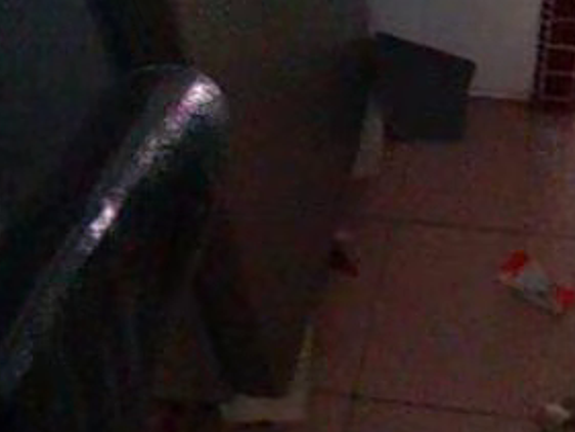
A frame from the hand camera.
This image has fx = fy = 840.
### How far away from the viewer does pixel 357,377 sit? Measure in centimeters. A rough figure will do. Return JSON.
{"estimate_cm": 101}

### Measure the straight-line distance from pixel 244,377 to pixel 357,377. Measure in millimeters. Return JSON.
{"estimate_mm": 184}

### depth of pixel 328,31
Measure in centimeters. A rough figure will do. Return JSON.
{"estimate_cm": 97}

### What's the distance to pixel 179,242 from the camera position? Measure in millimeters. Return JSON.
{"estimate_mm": 91}

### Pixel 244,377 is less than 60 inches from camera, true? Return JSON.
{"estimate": true}

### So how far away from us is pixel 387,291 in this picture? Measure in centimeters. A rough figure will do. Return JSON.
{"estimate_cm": 109}

